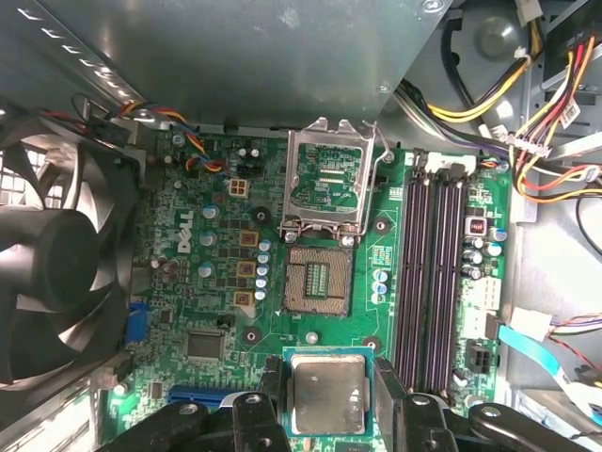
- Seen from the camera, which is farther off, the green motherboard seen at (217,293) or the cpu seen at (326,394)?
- The green motherboard
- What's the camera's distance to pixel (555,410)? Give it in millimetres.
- 216 mm
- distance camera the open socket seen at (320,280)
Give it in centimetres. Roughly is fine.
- 23 cm
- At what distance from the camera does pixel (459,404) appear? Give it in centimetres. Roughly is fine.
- 23 cm
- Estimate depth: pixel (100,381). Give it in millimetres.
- 204 mm
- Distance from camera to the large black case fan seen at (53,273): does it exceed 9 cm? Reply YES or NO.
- YES
